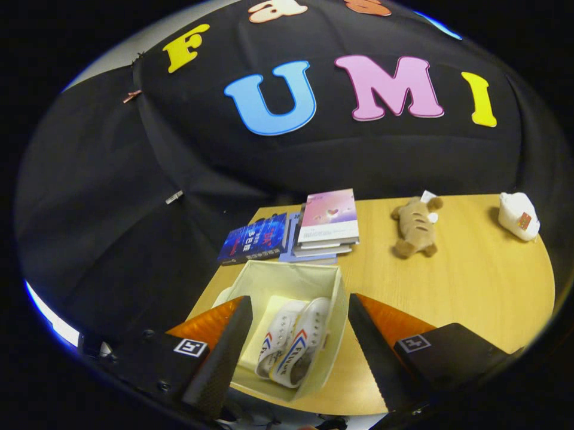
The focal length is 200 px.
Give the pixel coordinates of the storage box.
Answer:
[332,280]

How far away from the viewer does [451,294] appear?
0.29m

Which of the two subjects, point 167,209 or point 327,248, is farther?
point 167,209

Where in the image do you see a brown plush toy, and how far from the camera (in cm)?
(414, 226), 44.0 cm

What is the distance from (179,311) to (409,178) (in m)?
1.26

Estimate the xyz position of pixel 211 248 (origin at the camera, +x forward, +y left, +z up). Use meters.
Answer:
(1.057, 0.437, -0.214)

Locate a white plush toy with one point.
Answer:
[518, 215]

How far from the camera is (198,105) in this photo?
644 mm

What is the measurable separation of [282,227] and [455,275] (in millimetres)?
530

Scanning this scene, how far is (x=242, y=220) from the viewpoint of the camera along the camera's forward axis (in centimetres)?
104.4

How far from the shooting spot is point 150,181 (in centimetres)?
77.9

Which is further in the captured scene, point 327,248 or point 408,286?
point 327,248

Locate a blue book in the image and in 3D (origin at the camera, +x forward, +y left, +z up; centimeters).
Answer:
(255, 237), at (64.6, 10.6, -8.7)

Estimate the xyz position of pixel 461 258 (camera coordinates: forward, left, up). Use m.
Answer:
(0.349, -0.453, -0.125)

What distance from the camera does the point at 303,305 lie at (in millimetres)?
404

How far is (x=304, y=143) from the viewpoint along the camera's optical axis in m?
0.68

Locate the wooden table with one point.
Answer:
[469, 287]

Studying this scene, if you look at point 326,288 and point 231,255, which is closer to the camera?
point 326,288

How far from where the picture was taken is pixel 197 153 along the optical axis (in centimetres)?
83.0

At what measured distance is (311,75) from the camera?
492 millimetres

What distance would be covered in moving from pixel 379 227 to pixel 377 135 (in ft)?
1.21

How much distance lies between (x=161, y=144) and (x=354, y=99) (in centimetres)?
88.8
